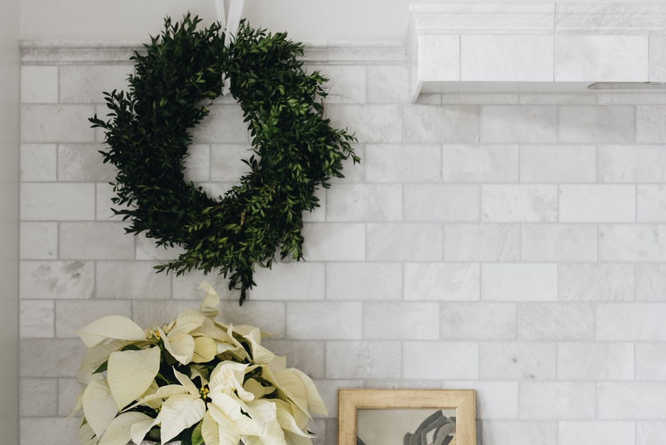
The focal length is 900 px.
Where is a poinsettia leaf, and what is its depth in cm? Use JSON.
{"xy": [132, 373], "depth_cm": 155.0}
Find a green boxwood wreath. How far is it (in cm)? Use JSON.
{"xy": [270, 165], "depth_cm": 174.7}
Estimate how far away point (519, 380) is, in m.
1.812
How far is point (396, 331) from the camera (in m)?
1.817
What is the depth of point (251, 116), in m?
1.758
